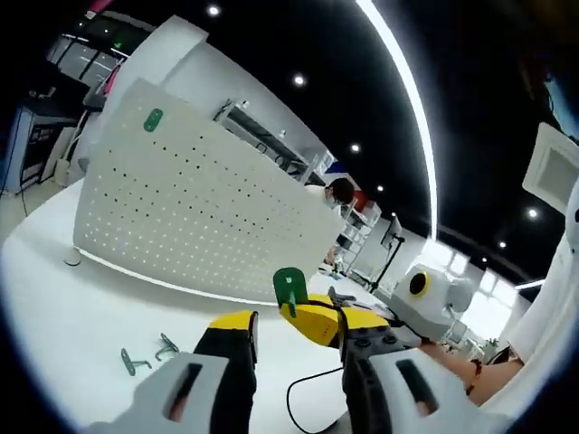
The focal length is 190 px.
estimated depth of the spot at (374, 209) = 5.1 m.
depth to the spot at (415, 173) = 3.2 m.
the spot at (428, 242) depth from viewpoint = 4.9 m.
line length the spot at (428, 242) to the spot at (458, 233) = 1.1 m.
